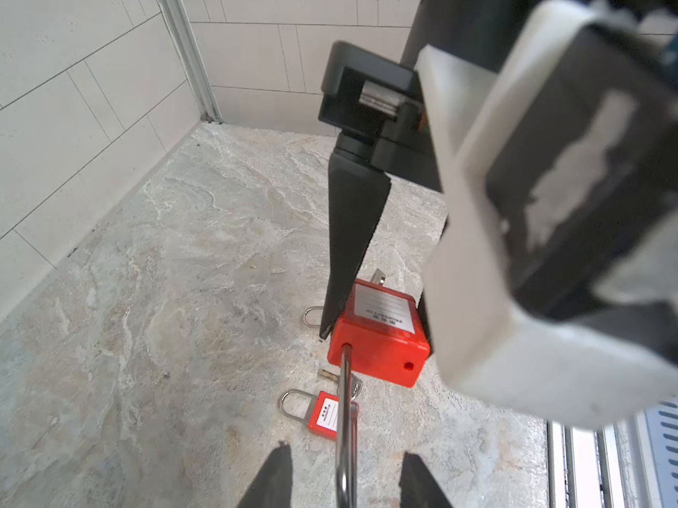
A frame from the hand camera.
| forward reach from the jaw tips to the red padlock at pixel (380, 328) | 0.05 meters |
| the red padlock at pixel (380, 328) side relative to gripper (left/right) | Right |
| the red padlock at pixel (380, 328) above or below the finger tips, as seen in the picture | Above |
